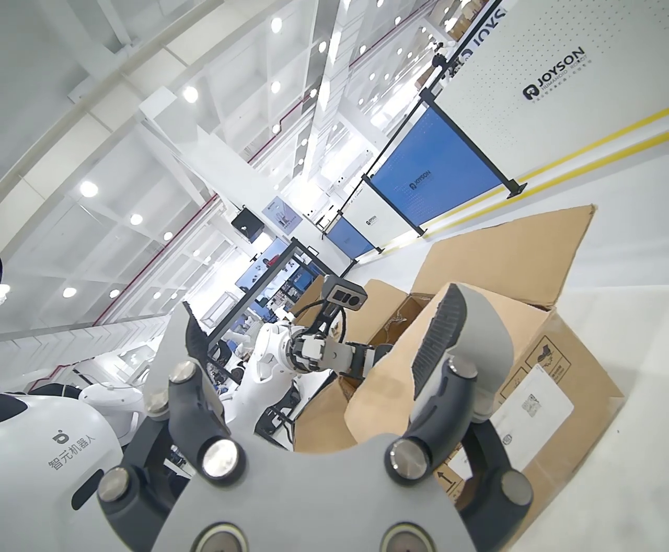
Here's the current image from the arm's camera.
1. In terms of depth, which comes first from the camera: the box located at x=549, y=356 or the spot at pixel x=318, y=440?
The box located at x=549, y=356.
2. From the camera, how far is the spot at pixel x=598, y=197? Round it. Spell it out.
One hundred twenty-nine centimetres.
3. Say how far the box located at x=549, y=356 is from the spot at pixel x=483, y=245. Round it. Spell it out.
Eighteen centimetres.
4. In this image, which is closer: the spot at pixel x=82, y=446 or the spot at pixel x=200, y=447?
The spot at pixel x=200, y=447.
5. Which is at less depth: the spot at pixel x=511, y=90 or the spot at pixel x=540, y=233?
The spot at pixel x=540, y=233.
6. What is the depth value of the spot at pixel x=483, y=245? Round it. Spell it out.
Thirty-seven centimetres.
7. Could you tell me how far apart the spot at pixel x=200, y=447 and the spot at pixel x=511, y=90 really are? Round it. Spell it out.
Two hundred thirty-six centimetres.
